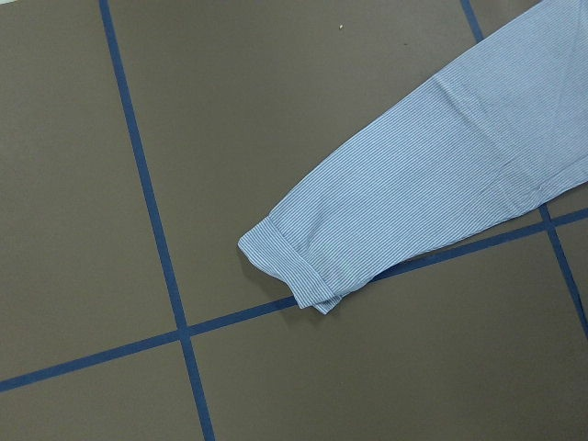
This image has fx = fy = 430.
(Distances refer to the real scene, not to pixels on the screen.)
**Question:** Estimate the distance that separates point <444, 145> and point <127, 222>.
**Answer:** Approximately 348 mm.

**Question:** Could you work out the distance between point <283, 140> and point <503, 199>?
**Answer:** Approximately 246 mm.

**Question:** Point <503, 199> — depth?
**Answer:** Approximately 462 mm.

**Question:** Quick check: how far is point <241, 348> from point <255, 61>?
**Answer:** Approximately 309 mm.

